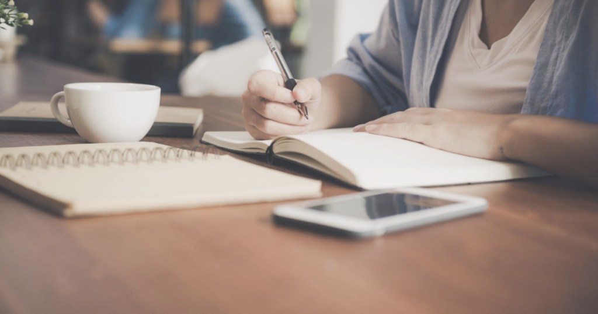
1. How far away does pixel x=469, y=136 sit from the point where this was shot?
about 825 mm
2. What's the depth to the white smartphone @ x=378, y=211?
about 626 mm
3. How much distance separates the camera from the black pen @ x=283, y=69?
about 914 mm
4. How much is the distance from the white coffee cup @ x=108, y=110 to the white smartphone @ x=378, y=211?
about 312 mm
